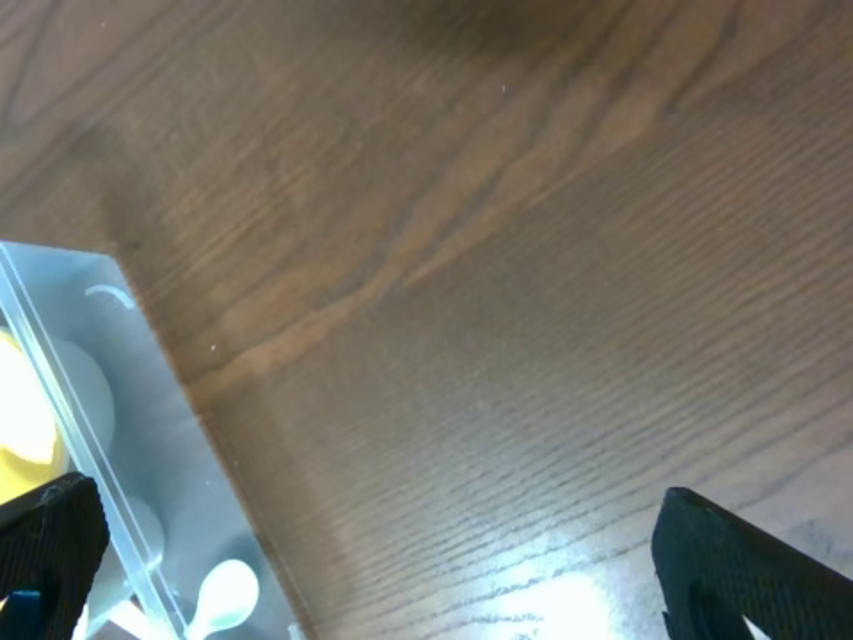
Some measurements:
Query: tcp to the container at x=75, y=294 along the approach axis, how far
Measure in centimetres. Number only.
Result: 25.3
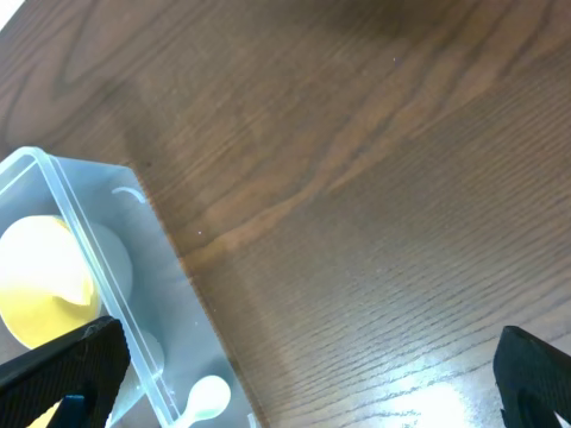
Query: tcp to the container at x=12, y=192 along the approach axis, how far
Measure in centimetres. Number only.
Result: 21.5
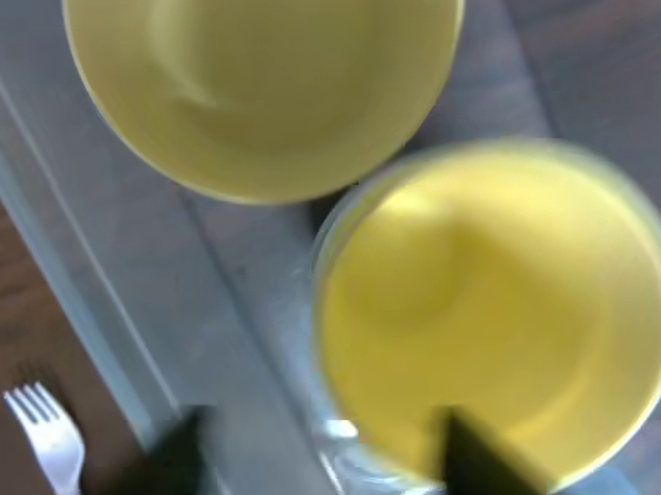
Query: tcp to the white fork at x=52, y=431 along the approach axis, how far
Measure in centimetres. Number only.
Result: 10.6
